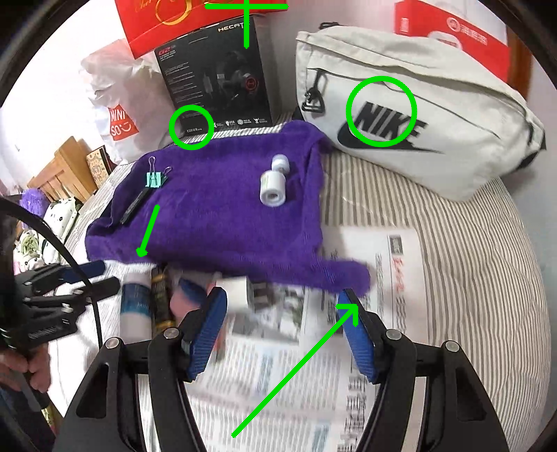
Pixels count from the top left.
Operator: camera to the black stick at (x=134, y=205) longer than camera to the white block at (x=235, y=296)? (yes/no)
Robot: Yes.
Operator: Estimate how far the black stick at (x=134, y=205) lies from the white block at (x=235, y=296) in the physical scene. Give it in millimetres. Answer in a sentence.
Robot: They're about 249 mm apart.
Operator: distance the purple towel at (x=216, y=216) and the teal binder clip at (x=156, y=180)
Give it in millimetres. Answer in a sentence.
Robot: That's roughly 159 mm.
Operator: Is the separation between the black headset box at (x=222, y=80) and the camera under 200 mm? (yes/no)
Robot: No.
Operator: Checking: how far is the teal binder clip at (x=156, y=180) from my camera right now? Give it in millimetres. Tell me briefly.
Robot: 307 mm or so.
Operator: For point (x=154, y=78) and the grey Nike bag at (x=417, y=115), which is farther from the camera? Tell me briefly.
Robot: Looks like point (x=154, y=78).
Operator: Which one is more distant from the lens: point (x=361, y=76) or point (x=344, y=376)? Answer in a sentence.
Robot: Point (x=361, y=76) is further away.
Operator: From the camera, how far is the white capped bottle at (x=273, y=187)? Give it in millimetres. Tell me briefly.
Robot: Looks like 228 mm.
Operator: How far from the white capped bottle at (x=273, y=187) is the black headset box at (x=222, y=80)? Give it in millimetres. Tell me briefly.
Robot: roughly 266 mm
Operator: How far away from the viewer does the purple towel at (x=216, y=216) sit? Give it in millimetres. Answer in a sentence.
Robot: The depth is 252 mm.
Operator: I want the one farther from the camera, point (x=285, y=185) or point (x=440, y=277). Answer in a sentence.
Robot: Point (x=285, y=185) lies farther out.
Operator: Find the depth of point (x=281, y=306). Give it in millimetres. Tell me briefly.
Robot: About 184 mm.
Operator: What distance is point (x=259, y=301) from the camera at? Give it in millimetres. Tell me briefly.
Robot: 190 mm, roughly.
